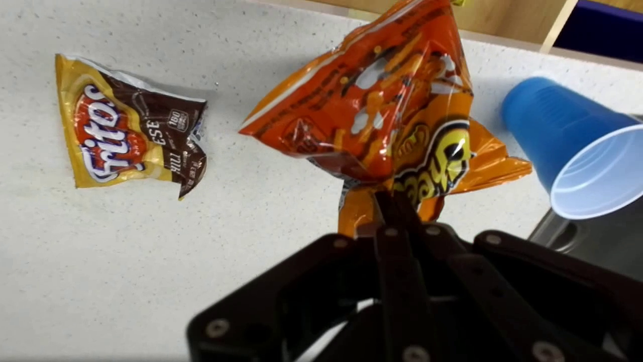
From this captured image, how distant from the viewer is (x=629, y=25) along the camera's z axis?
0.735 m

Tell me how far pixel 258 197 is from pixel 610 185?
1.104 ft

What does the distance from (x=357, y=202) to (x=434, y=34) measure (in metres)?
0.079

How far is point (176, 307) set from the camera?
514mm

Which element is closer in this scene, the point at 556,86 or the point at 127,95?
the point at 127,95

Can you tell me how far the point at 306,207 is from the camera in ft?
1.401

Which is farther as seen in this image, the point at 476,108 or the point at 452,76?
the point at 476,108

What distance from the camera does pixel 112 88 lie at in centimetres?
30.3

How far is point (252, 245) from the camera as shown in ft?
1.490

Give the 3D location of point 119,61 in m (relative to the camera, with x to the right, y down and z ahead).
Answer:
(-0.170, -0.096, 0.304)

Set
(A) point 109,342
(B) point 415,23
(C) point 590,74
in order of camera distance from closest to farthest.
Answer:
(B) point 415,23, (C) point 590,74, (A) point 109,342

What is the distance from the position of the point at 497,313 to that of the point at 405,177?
0.093 metres

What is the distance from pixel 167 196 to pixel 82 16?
0.183 meters

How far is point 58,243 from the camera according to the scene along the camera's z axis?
1.366 feet

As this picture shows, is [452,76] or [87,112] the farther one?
[87,112]

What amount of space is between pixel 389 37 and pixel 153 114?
231 millimetres

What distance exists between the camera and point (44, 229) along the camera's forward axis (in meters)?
0.402

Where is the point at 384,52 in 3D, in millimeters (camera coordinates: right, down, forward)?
(25, -53, 156)

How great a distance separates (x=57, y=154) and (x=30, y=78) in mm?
76

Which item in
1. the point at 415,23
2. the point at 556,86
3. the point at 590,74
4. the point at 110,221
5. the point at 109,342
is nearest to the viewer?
the point at 415,23

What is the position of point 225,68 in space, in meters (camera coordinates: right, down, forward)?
(-0.086, -0.094, 0.317)

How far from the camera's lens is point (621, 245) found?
21.08 inches

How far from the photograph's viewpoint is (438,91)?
15.7 centimetres
